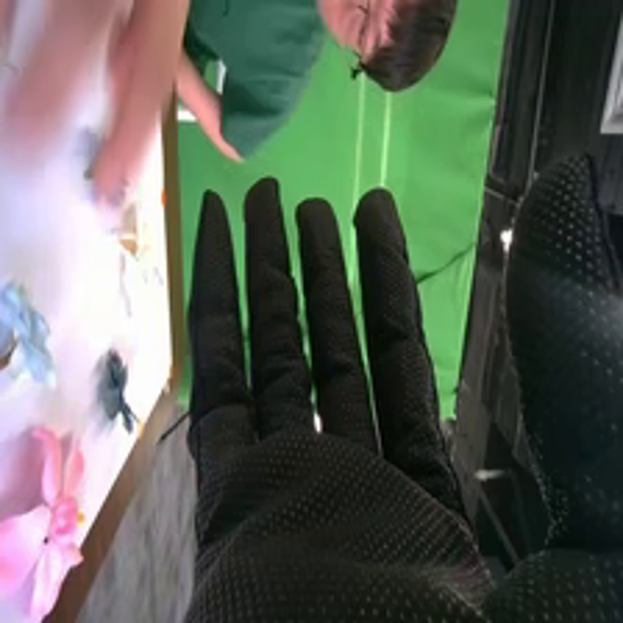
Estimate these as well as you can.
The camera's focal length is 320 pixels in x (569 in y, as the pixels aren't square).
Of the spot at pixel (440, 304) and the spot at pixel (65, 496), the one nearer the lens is the spot at pixel (65, 496).
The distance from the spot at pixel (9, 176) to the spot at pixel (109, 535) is 0.20 m.
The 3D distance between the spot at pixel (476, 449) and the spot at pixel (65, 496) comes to 3.12 m.
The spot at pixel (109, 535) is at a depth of 0.30 m.
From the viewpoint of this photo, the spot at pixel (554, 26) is 2.05 m away.
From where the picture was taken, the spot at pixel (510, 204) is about 2.42 m away.
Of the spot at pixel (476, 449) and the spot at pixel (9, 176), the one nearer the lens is the spot at pixel (9, 176).
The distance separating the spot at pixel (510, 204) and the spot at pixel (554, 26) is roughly 0.70 m.
